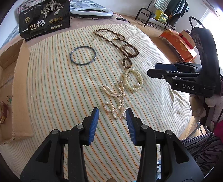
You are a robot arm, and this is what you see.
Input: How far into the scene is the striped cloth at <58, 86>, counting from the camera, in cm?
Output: 15
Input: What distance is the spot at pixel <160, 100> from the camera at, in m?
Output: 0.21
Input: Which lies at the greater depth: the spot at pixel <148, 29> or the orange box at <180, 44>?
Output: spot at pixel <148, 29>
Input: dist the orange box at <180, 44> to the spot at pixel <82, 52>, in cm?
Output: 157
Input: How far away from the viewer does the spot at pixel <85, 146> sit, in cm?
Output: 13
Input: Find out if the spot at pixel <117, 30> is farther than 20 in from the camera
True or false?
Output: false
